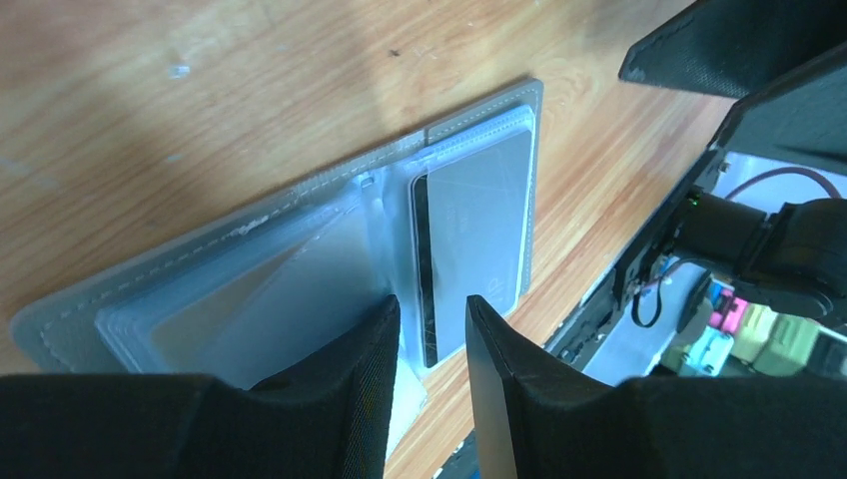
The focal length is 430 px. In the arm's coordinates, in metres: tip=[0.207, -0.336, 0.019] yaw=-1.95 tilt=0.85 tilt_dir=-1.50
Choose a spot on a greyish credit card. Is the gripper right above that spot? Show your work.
Greyish credit card: at (471, 195)
Where the gripper would land: (423, 293)
Error right in the image ≈ 0.023 m
Error up in the image ≈ 0.031 m
Image right, in the arm's axes = (cos(yaw), sin(yaw)) = (cos(-1.95), sin(-1.95)) = (-0.370, -0.929)
Image up, in the arm's axes = (-sin(yaw), cos(yaw)) = (0.929, -0.370)
Move = error right × image right + error up × image up = 0.023 × (-0.370, -0.929) + 0.031 × (0.929, -0.370) = (0.020, -0.033) m
Goal = tip + move = (0.207, -0.336) + (0.020, -0.033) = (0.227, -0.369) m
Distance to move = √(0.020² + (-0.033)²) = 0.039 m
Lined up (within 0.02 m)? 0.039 ≥ 0.02, so no
